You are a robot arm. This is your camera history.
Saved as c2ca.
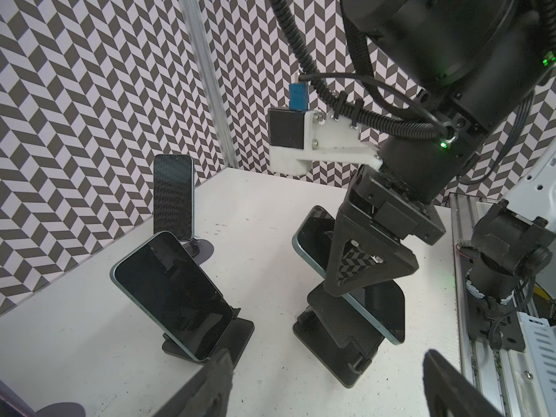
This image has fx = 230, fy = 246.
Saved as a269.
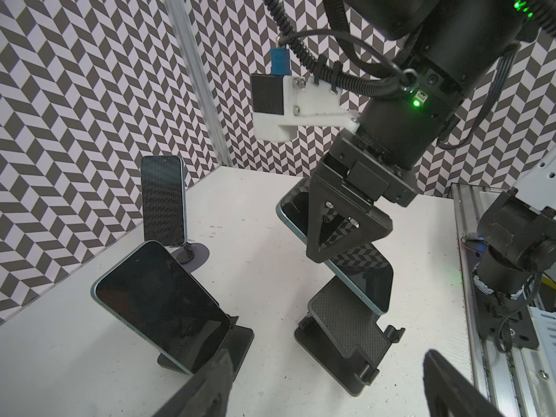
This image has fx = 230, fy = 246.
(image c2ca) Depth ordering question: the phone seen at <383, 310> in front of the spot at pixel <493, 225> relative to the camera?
Yep
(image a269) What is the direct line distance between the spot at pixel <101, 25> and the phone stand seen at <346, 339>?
Approximately 69.8cm
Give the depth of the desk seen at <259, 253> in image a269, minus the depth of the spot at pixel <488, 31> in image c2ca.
37.4cm
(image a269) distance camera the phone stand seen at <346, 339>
Approximately 22.8cm
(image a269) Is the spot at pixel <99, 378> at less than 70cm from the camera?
Yep
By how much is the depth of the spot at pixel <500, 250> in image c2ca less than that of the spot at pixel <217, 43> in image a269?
40.9cm
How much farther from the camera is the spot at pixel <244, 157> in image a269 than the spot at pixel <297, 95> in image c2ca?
66.9cm
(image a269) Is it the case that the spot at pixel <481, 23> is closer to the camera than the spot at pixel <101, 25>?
Yep
